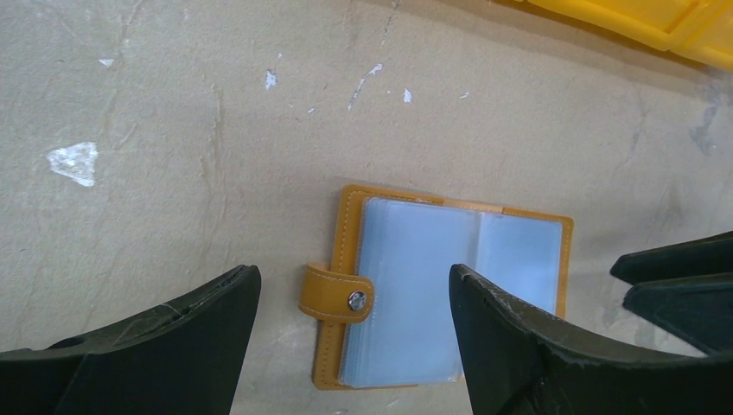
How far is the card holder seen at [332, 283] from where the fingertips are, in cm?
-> 1.9 cm
